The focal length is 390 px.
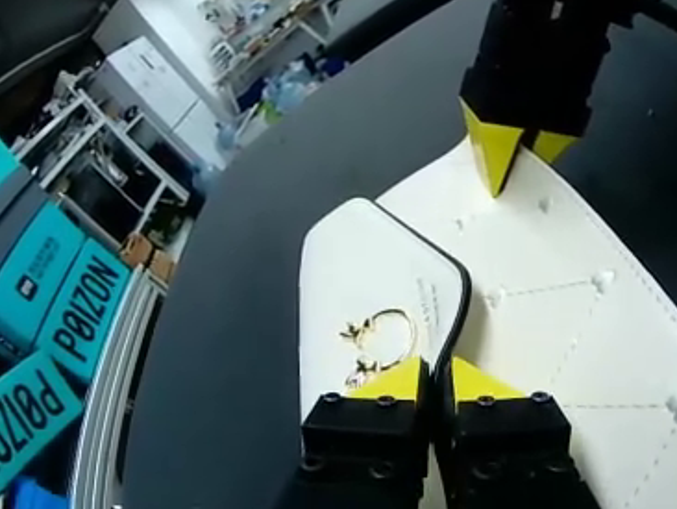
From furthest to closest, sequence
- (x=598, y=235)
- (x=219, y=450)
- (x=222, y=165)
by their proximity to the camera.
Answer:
1. (x=222, y=165)
2. (x=219, y=450)
3. (x=598, y=235)

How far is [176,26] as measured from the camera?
12.796ft

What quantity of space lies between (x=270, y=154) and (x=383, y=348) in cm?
50.0

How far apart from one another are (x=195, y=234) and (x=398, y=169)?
17.39 inches

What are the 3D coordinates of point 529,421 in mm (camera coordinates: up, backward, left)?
(-39, -75, -41)

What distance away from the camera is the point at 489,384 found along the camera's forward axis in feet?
0.319

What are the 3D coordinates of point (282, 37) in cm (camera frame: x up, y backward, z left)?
(231.1, -381.1, 73.5)

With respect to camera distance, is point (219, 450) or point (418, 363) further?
point (219, 450)

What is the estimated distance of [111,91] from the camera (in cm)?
314.6

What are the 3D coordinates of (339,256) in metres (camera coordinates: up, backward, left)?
(-0.001, -0.199, 0.000)

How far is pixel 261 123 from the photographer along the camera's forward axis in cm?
373.4

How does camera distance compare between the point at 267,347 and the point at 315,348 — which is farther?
the point at 267,347

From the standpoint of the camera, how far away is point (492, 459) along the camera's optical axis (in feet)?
0.234

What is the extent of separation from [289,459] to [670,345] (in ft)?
0.655

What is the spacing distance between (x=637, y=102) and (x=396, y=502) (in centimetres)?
23.8

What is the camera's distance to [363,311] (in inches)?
6.56

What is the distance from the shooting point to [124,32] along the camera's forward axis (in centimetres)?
354.6

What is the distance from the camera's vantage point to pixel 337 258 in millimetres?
200

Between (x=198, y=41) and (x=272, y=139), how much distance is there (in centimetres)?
451.5

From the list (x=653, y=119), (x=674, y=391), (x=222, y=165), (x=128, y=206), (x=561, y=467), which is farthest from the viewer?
(x=222, y=165)

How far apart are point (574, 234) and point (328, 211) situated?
239 millimetres

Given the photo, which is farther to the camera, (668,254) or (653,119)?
(653,119)

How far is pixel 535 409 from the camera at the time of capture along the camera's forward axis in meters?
0.079
